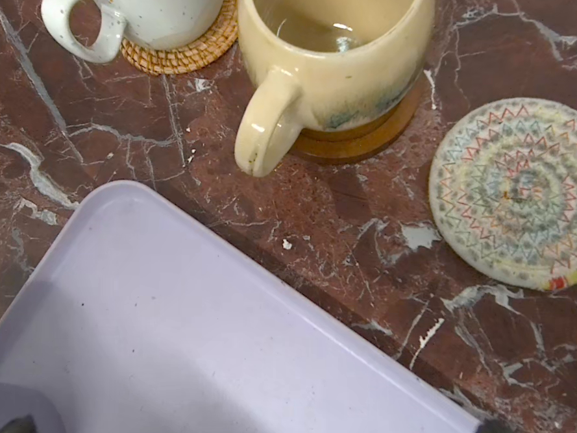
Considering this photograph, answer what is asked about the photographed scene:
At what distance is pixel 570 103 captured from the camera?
0.912ft

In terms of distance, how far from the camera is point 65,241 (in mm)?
274

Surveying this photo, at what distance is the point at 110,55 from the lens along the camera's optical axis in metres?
0.257

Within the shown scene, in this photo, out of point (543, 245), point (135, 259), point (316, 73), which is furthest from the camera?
point (135, 259)

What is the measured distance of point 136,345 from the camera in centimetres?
26.3

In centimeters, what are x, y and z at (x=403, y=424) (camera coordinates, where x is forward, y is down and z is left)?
(24.4, 10.2, -5.9)

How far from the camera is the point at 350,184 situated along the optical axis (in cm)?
27.8

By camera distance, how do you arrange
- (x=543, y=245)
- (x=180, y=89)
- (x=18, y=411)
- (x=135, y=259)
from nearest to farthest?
(x=18, y=411) → (x=543, y=245) → (x=135, y=259) → (x=180, y=89)

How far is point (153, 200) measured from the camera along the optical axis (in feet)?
0.909

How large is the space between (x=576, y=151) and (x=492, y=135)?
4.4 centimetres

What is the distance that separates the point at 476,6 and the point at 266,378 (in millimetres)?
261

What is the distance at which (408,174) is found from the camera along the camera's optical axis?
27.7cm

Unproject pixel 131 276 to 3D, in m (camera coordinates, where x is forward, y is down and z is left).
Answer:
(0.273, 0.035, 0.101)

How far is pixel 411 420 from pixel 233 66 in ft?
0.763

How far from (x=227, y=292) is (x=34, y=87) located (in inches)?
8.39

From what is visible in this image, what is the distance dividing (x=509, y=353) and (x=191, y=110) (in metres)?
0.236

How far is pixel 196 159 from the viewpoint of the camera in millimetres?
291

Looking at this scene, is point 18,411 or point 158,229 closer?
point 18,411

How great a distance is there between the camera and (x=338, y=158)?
27.3 centimetres

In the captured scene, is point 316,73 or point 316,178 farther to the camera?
point 316,178

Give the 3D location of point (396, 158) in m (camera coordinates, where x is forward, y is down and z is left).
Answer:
(0.280, -0.034, -0.066)

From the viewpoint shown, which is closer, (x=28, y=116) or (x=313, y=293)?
(x=313, y=293)

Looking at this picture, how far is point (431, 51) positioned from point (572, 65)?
0.083 m
